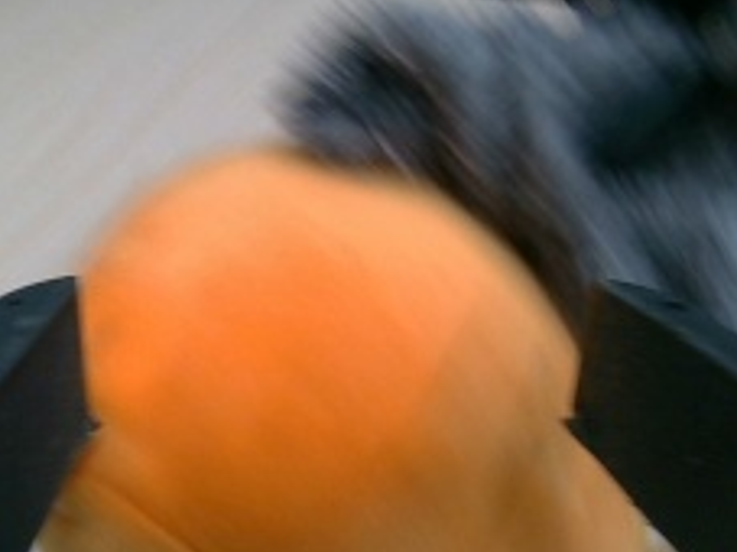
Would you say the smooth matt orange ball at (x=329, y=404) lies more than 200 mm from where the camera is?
nope
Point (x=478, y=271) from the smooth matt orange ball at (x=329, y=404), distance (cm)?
~3.5 cm
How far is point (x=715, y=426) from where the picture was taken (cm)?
It's 7.7 cm away.
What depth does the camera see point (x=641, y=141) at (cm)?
Depth: 15.4 cm.
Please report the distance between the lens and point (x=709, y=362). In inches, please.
Close to 3.0 in.
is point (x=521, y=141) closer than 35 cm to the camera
yep
